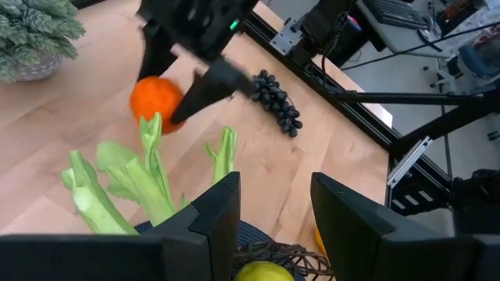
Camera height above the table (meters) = 0.360
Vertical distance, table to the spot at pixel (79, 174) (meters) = 0.175
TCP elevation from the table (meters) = 0.273
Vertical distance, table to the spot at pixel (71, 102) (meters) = 0.000
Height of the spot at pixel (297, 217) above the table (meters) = 0.000
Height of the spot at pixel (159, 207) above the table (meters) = 0.189
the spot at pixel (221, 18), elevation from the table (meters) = 0.204
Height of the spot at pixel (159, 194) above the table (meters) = 0.192
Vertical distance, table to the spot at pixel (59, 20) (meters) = 0.104
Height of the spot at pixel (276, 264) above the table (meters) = 0.089
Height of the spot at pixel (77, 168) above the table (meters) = 0.177
